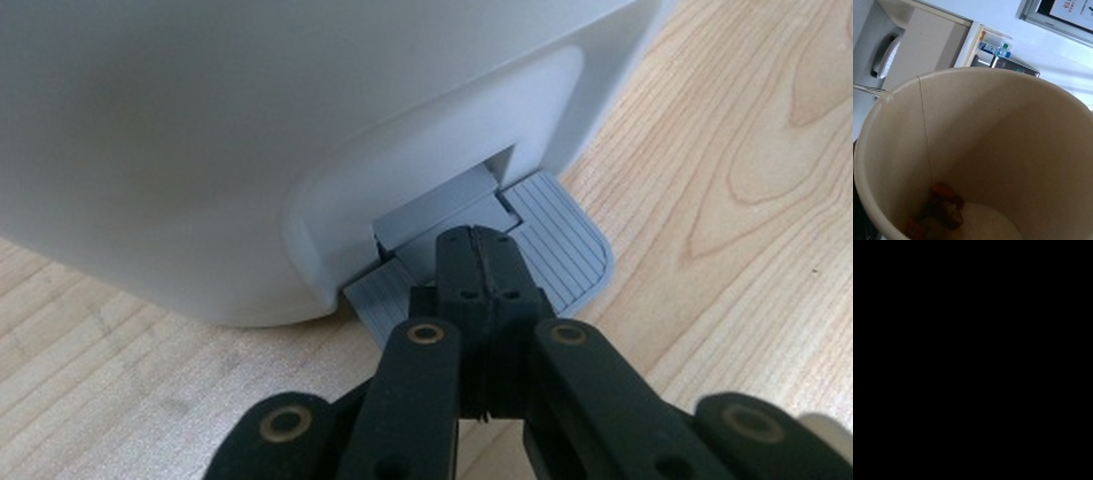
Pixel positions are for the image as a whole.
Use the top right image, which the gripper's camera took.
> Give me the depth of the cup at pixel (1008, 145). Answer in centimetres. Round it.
around 12 centimetres
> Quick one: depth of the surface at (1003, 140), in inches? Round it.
around 5 inches
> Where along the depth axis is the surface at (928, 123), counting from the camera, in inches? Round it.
around 4 inches
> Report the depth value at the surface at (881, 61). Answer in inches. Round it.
around 77 inches
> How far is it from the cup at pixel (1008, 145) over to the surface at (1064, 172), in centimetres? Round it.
around 3 centimetres
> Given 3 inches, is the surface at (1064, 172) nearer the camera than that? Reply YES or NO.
NO
